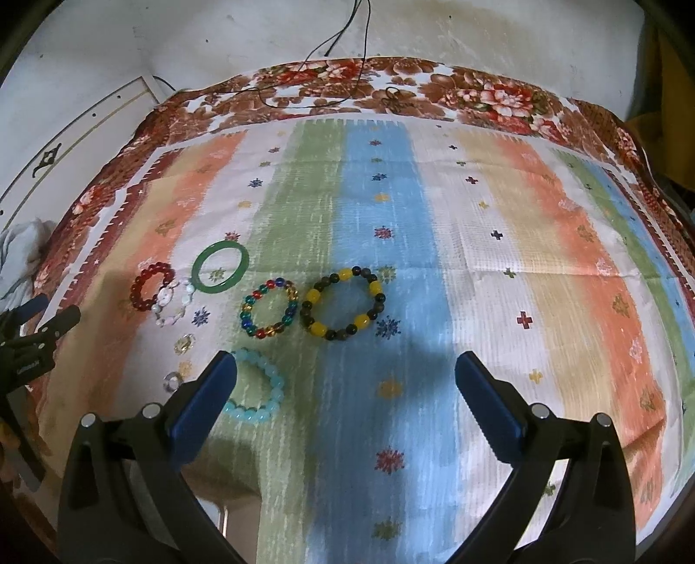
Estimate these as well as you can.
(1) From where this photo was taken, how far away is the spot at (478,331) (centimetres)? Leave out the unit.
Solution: 22.6
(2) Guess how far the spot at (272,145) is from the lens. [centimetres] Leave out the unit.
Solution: 45.7
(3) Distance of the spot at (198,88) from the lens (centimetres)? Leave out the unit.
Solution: 74.4
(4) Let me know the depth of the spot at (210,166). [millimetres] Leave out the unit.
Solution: 436
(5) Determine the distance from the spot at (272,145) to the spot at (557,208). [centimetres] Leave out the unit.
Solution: 52.8
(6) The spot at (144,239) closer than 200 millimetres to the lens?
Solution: no
